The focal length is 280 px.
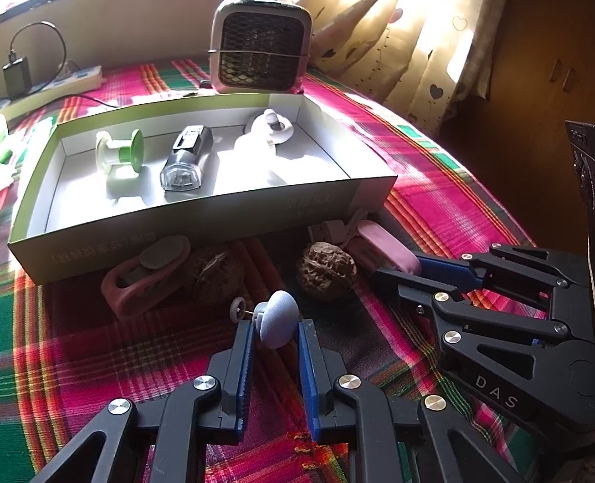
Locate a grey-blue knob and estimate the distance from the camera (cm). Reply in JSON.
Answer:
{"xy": [276, 319], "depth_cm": 11.1}

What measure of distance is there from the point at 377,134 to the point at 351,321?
265 millimetres

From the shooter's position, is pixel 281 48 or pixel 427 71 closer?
pixel 281 48

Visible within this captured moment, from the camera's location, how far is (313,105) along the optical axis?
0.823ft

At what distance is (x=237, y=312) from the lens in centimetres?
12.0

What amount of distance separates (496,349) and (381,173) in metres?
0.145

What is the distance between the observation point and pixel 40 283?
10.3cm

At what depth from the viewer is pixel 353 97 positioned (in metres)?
0.431

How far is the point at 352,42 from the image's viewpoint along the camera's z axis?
53.5cm

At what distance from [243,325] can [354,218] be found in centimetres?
10.8

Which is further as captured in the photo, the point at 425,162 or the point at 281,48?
the point at 425,162

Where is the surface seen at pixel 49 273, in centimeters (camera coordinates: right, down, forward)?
(-12.9, 1.5, 10.4)

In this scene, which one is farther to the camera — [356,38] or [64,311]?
[356,38]

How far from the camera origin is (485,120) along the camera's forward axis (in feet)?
2.444

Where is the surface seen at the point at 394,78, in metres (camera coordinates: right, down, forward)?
(0.276, -0.454, 0.654)

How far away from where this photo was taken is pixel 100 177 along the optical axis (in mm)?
170

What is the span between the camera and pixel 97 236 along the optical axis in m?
0.107

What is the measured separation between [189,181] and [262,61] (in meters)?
0.206
